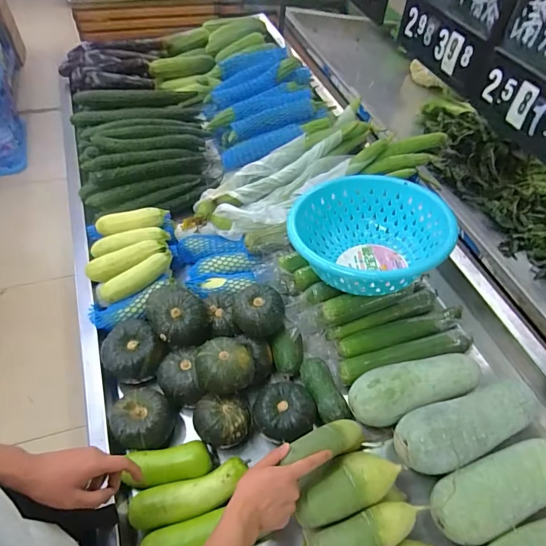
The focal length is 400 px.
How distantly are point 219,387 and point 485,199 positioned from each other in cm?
94.4

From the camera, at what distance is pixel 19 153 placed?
8.068 feet

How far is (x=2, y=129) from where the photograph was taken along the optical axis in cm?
236.3

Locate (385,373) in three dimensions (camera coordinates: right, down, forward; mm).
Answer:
(204, 186, 699)

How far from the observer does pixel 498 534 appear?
1.716 feet

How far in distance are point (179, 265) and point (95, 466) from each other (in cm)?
60.8

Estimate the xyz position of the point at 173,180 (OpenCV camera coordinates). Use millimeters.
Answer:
(-270, -239, 1133)

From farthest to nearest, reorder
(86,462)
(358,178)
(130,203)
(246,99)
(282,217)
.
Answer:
(246,99) → (130,203) → (282,217) → (358,178) → (86,462)

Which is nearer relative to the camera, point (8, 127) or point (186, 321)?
point (186, 321)

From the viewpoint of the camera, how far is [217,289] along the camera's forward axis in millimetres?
907

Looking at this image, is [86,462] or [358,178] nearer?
[86,462]

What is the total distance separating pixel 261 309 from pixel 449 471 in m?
0.426

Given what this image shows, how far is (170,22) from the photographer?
2195 mm

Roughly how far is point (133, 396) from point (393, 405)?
47.5 centimetres

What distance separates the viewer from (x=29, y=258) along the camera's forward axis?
6.687 feet

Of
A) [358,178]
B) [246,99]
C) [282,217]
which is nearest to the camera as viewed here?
[358,178]

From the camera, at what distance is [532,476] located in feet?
1.812

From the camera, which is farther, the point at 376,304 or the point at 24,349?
the point at 24,349

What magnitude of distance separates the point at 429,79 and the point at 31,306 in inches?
78.80

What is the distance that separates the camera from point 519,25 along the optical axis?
2.520 ft

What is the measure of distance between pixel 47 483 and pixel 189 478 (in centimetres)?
25.6

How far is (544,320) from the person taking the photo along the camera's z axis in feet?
2.652

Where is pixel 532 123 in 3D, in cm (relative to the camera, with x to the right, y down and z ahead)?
(47.2, -26.1, 75.8)
